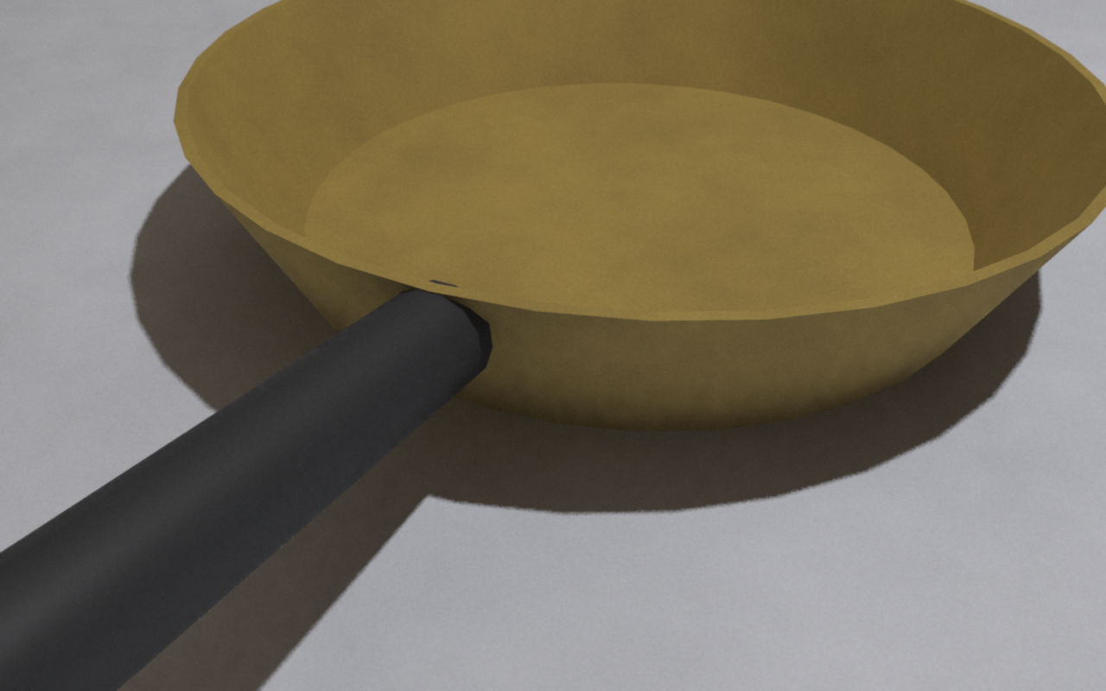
(1) For the log: distance between pixel 977,119 and the pan @ 575,211? No need to be exact. Spell it out.
Solution: twelve centimetres
(2) Any idea how far pixel 937,592 is from pixel 585,424? No need to be exact. Spell it out.
Solution: eight centimetres
(3) Which of the two, pixel 937,592 or pixel 907,241, is further from the camera?
Solution: pixel 907,241
(4) Between pixel 524,445 and pixel 907,241, what's the distance? No need to be exact. Spell it out.
Solution: thirteen centimetres
(5) What's the depth to the pan @ 575,211? No need to be exact. Spell it out.
Solution: thirty-three centimetres
(6) Pixel 459,12 to pixel 530,120, how far? No need to be exact. Spell it out.
Solution: five centimetres
(7) Pixel 585,424 is how far from the camera? No need to be exact. Spell it out.
Solution: twenty-five centimetres
